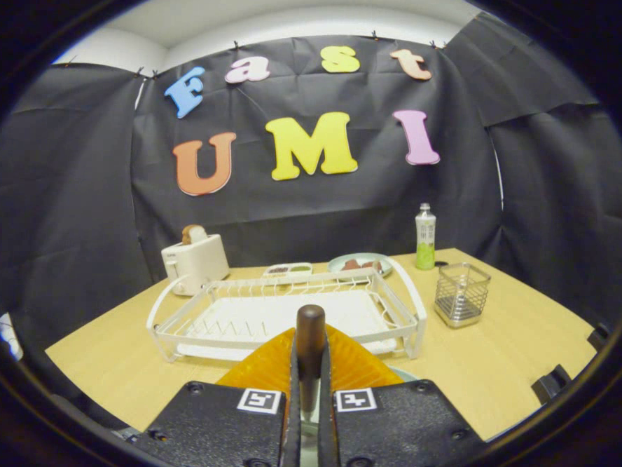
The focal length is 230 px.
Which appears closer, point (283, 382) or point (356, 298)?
point (283, 382)

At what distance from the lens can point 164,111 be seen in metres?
0.80

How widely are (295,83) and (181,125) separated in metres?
0.57

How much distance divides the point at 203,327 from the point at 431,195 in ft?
3.08

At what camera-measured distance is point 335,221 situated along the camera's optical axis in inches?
34.40

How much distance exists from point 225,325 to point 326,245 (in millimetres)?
578

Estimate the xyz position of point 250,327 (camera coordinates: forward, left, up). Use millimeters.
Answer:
(373, 112, -197)

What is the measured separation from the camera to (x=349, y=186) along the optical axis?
85.4 centimetres

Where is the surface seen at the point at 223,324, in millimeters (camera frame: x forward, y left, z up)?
(383, 170, -201)

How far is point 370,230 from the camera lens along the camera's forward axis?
0.88m

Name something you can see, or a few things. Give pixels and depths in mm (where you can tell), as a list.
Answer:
- ribbed orange plate (356, 367)
- wire mesh basket (461, 294)
- small divided tray (288, 269): 730 mm
- spoon (310, 324): 104 mm
- white dish rack (284, 315): 412 mm
- green-and-white bottle (425, 238): 586 mm

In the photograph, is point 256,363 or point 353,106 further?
point 353,106

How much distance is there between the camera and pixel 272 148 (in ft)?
2.74

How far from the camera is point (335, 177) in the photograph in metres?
0.85

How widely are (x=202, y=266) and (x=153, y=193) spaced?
24.01 inches

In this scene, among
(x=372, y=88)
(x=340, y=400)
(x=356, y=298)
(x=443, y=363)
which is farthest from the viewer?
(x=372, y=88)

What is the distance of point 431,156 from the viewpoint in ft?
2.64

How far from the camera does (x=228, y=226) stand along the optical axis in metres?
0.88
